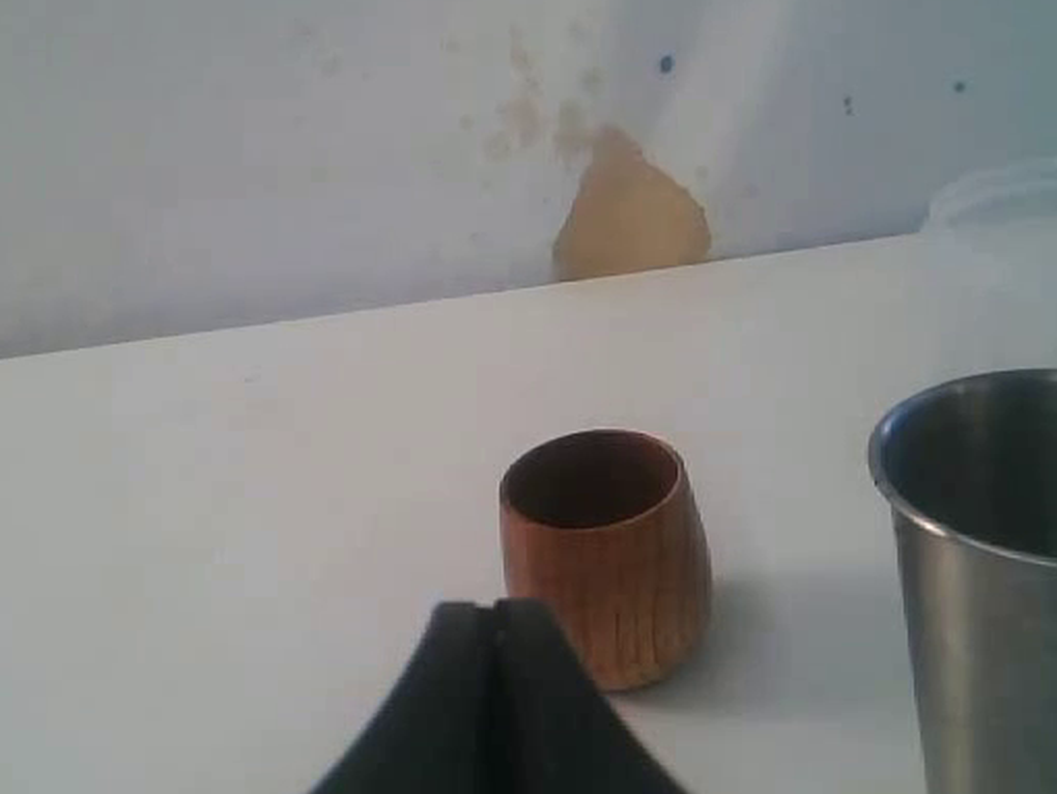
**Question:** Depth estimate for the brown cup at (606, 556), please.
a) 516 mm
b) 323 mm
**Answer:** b

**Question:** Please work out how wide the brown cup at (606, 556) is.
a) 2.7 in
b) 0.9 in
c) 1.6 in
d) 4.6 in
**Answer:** a

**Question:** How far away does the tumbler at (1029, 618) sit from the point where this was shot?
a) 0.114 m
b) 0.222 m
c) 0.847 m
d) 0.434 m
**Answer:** b

